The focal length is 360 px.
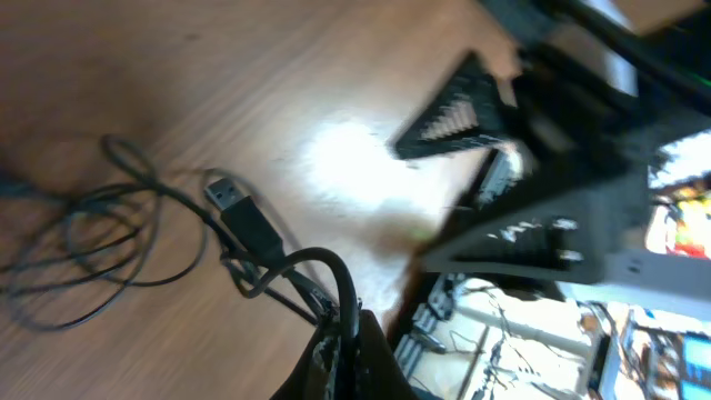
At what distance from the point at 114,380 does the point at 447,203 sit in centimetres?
43.2

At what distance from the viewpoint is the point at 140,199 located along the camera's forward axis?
0.860 ft

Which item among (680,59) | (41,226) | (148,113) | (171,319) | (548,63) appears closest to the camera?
(680,59)

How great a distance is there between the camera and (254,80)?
31.4cm

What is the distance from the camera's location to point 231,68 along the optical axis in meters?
0.299

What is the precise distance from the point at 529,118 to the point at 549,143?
2.0 centimetres

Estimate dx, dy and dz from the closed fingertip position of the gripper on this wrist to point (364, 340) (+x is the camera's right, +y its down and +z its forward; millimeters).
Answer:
(3, -5, -21)

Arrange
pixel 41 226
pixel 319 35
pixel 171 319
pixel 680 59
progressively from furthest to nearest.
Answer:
1. pixel 319 35
2. pixel 171 319
3. pixel 41 226
4. pixel 680 59

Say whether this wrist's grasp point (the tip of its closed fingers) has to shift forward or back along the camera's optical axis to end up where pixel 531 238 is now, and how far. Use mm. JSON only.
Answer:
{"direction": "forward", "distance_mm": 61}

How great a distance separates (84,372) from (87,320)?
0.037m

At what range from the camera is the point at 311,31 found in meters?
0.349

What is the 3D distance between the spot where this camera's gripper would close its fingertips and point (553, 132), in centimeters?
11.4

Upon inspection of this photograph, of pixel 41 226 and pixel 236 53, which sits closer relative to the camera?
pixel 41 226

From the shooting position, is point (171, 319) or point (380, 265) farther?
point (380, 265)

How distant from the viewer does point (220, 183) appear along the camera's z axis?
0.300 metres

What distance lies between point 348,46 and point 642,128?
30.6cm

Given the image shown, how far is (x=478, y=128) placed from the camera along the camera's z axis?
0.237 meters

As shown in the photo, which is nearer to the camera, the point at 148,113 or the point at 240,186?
the point at 148,113

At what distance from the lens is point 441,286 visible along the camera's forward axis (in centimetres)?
49.3

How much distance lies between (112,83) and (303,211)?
0.614ft

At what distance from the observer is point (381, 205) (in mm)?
437

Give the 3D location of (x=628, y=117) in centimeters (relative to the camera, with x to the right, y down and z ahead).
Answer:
(10.0, -3.1, 13.1)

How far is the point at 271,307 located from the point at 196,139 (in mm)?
169

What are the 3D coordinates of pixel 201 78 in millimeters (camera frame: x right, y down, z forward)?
(-122, -97, 284)

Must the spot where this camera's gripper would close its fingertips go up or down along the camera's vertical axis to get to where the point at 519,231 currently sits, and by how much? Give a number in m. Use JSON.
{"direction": "up", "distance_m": 0.020}

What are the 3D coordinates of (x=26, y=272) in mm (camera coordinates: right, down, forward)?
(-206, 45, 223)

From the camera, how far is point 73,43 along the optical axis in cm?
22.9
